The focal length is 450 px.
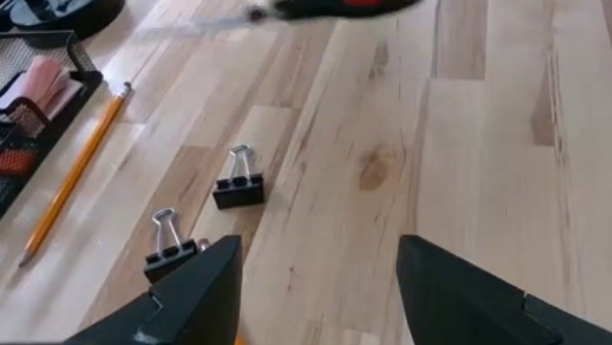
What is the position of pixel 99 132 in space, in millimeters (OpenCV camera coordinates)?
(-176, -34, 374)

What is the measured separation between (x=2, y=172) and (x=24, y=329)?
13.4 centimetres

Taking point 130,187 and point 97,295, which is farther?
point 130,187

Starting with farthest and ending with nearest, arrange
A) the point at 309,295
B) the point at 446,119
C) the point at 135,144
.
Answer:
the point at 135,144, the point at 446,119, the point at 309,295

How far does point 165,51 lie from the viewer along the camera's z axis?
1.459ft

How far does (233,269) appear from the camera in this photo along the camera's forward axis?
88mm

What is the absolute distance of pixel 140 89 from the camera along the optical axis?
41.1cm

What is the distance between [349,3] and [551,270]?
188mm

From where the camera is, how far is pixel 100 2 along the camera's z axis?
1.606ft

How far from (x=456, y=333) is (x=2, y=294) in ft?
1.031

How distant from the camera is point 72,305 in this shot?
0.274 metres

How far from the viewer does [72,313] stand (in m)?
0.270

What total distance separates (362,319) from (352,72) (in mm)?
212

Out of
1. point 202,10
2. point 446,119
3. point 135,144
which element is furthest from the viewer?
point 202,10

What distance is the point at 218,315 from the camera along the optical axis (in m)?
0.079

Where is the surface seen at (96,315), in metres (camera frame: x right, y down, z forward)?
(-0.129, 0.088, 0.267)

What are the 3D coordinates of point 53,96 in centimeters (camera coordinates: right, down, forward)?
(-23.1, -6.9, 39.9)

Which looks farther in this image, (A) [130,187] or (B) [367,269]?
(A) [130,187]

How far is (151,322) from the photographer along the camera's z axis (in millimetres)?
63

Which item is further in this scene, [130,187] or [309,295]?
[130,187]

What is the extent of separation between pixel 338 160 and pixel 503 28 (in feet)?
0.634

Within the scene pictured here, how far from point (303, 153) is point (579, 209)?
0.579ft

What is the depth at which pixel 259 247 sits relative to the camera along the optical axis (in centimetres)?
28.2
